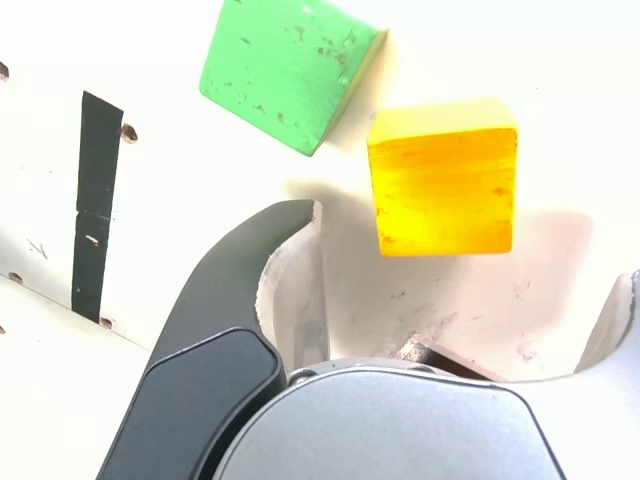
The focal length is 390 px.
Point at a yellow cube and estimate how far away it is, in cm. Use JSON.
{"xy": [441, 159], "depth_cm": 10.9}
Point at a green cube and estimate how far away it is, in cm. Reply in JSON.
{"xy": [287, 60], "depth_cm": 10.6}
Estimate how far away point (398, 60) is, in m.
0.136
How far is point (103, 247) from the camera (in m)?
0.216
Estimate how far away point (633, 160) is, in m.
0.135
